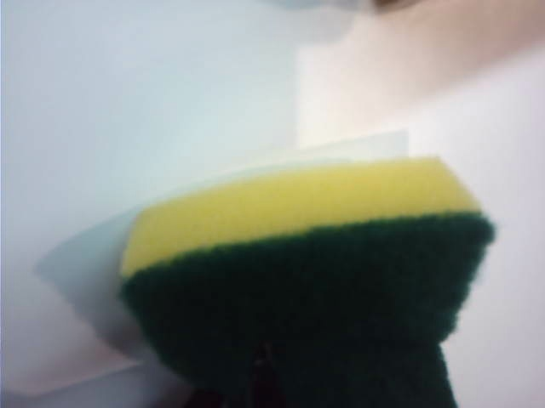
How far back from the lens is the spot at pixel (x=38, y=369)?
About 82 millimetres from the camera.

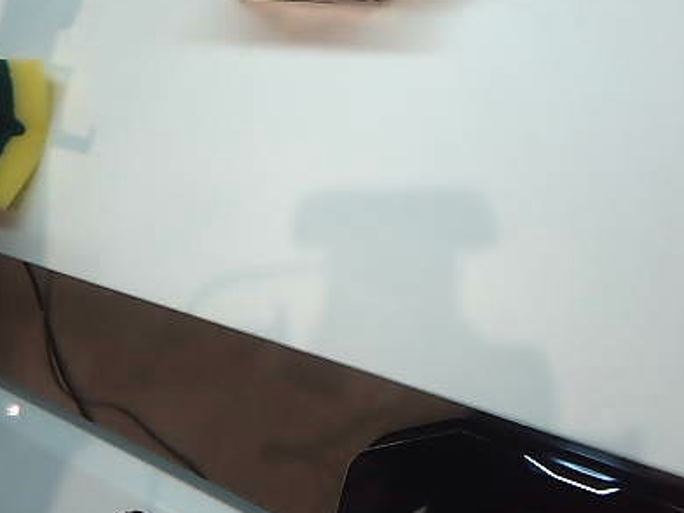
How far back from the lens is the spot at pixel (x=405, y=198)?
About 370 millimetres from the camera.

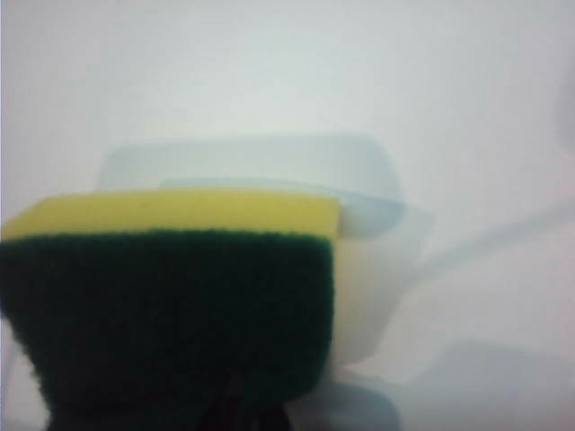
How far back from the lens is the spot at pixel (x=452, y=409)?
About 94 millimetres from the camera.

